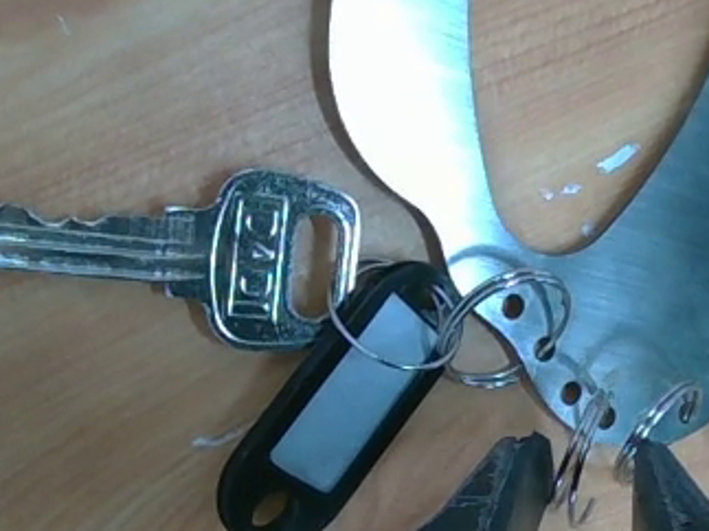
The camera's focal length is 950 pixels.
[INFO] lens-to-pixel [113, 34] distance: 13.4cm
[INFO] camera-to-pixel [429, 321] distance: 14.7cm
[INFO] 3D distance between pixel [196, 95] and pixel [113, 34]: 1.2cm
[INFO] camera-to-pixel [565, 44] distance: 15.4cm
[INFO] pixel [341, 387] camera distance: 14.1cm
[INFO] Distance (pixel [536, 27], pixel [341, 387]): 6.5cm
